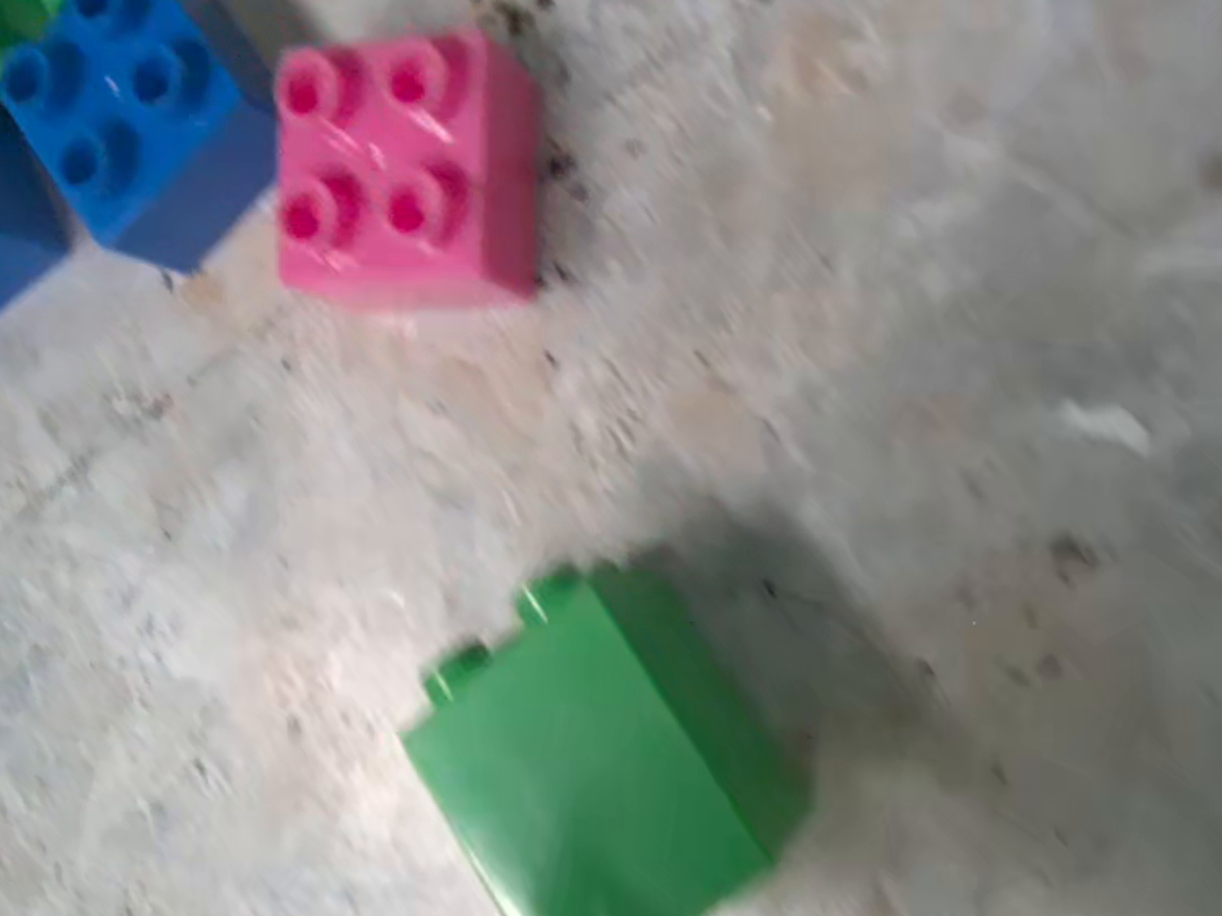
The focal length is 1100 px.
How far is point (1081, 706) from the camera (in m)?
0.147
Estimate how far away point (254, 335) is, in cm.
18.0
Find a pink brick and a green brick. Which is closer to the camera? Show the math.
Pink brick: pixel (402, 119), depth ≈ 15.2 cm
Green brick: pixel (619, 791), depth ≈ 13.0 cm
Compare the depths: 13.0 < 15.2
Closer: green brick
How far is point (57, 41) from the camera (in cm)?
16.9
